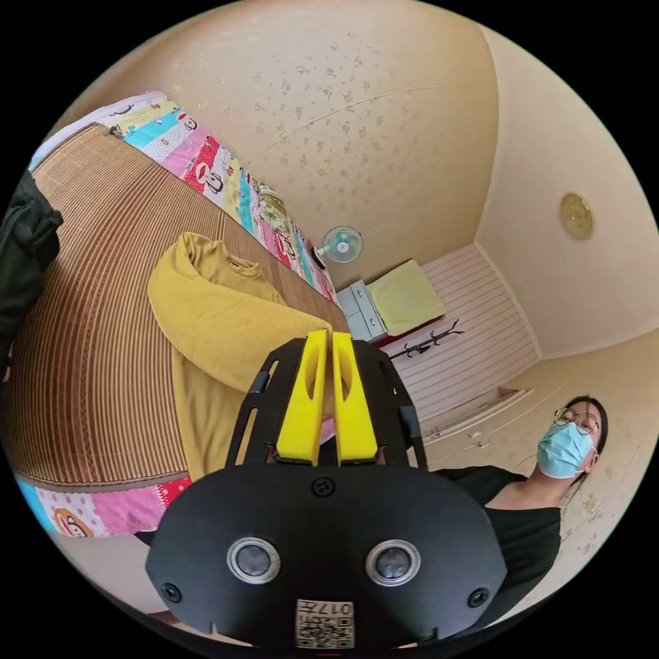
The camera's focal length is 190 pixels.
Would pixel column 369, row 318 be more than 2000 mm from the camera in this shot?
Yep
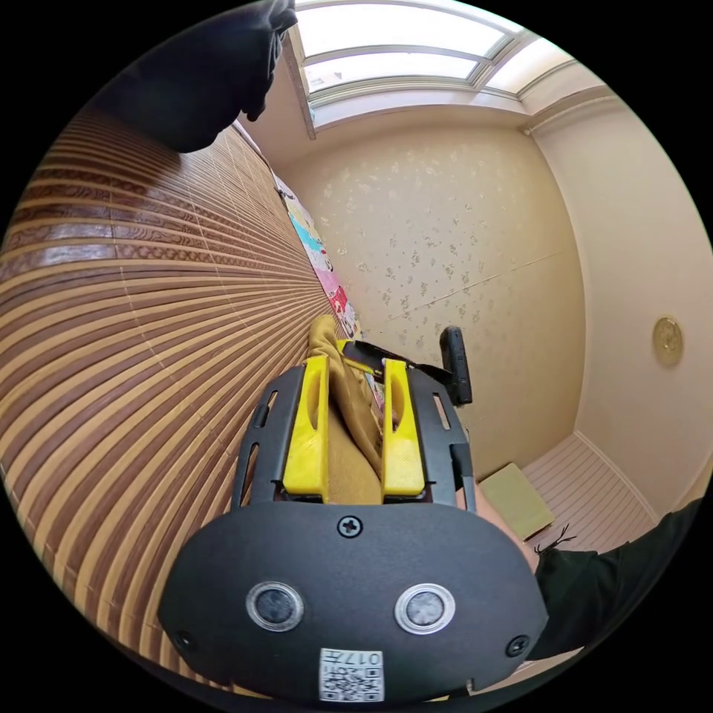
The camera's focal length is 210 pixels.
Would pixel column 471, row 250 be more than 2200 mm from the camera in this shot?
Nope
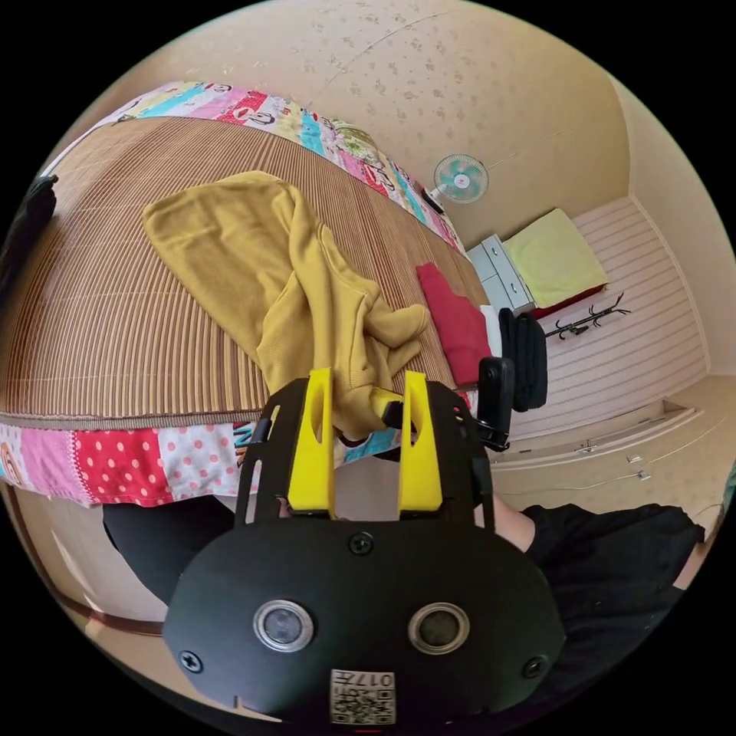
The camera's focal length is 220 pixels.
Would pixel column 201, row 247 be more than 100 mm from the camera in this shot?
Yep
